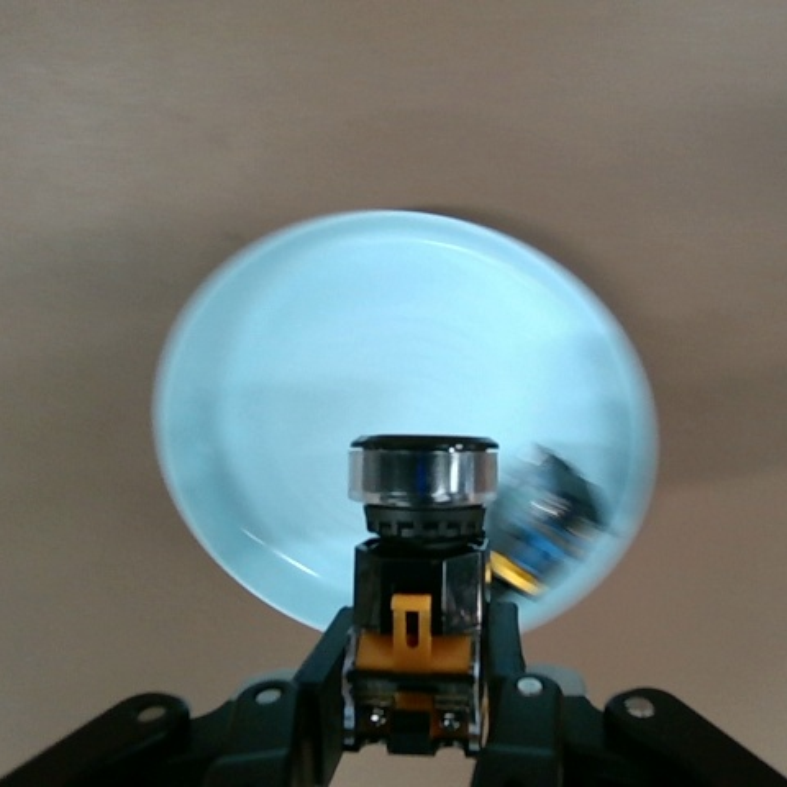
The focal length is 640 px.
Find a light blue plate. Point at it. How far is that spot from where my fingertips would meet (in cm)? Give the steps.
Where the fingertips would meet: at (424, 640), depth ≈ 16.4 cm
Light blue plate: at (351, 327), depth ≈ 23.7 cm
Forward = object depth - fingertip depth = 23.7 - 16.4 = 7.3 cm
Right of the fingertips ≈ -3.1 cm
Down from the fingertips ≈ -9.0 cm
Distance = √(forward² + right² + down²) = √(7.3² + (-3.1)² + (-9.0)²) = 12.0 cm
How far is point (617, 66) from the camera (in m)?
0.20
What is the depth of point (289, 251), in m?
0.22
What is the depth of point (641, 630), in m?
0.29
